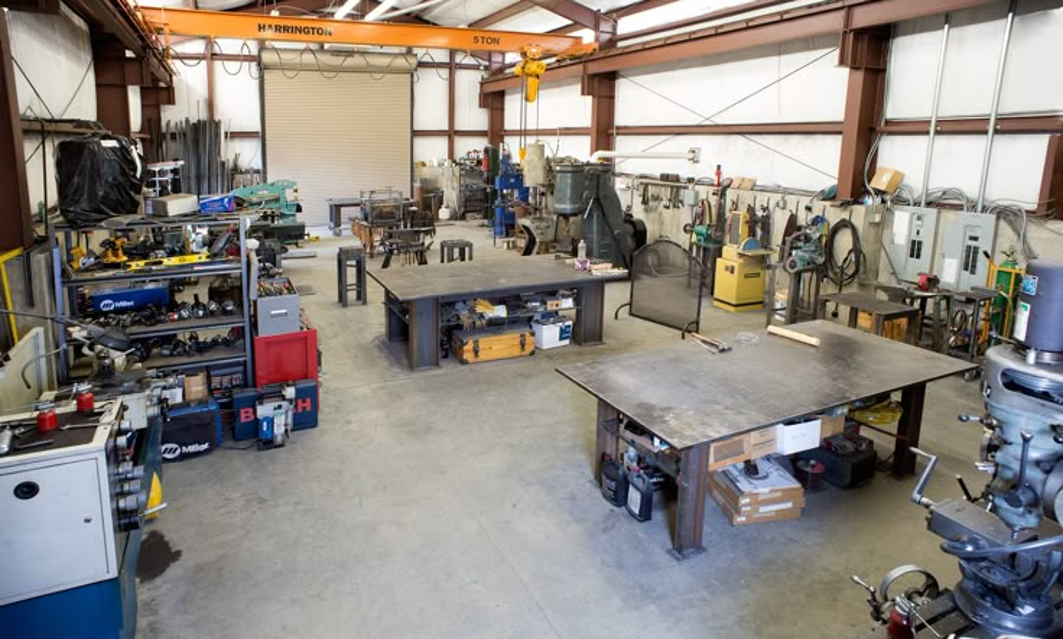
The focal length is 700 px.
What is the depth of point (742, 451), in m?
3.32
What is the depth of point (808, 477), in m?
3.91
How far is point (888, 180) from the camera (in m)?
6.99
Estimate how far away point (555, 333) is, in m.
6.50
